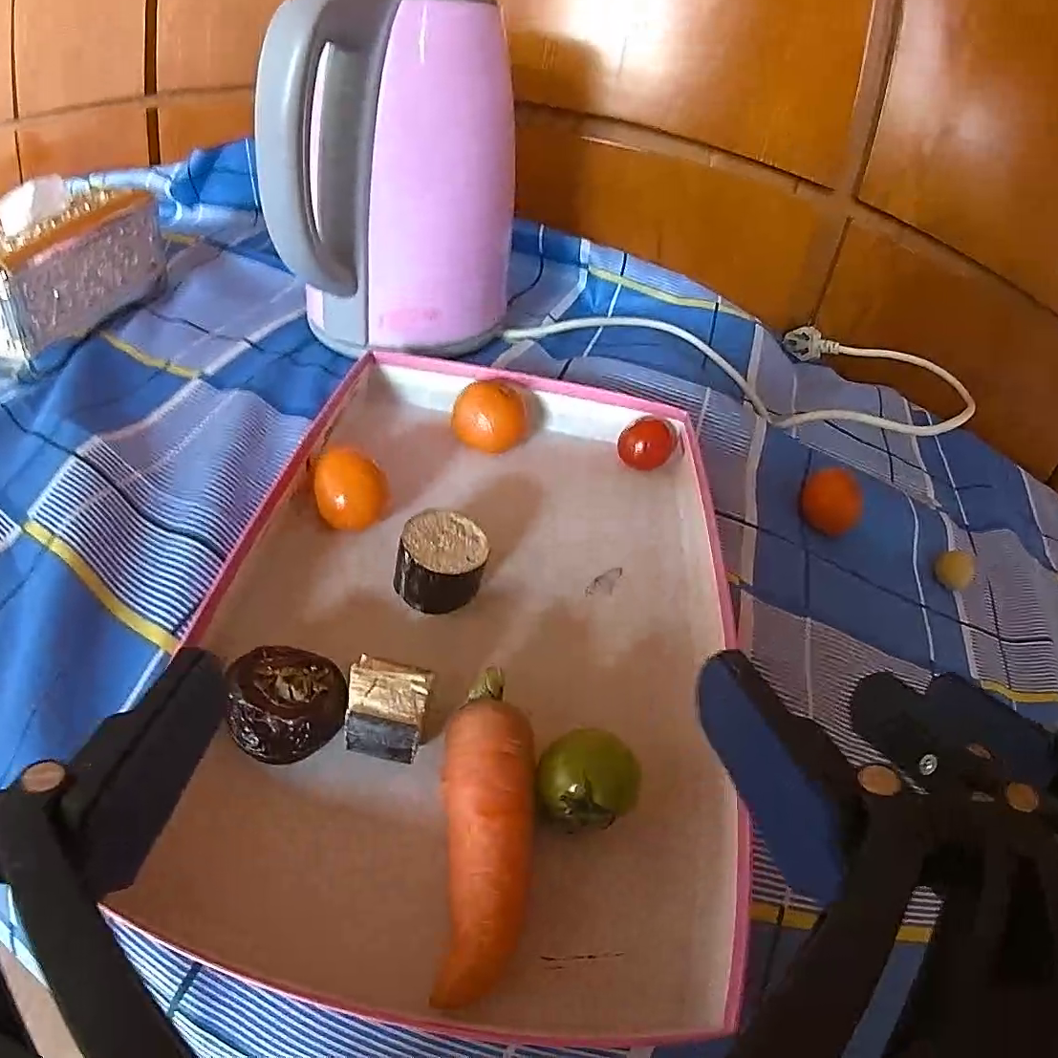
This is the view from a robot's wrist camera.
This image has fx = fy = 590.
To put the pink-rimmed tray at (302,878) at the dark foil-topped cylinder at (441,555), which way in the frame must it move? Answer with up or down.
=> up
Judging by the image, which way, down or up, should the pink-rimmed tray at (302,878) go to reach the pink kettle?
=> up
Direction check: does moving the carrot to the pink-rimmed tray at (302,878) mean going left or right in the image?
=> left
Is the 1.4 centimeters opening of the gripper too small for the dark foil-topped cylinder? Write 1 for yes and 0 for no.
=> 1
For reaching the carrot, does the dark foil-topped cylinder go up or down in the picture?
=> down
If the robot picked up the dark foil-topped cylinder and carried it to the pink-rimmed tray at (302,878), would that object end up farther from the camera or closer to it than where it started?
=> closer
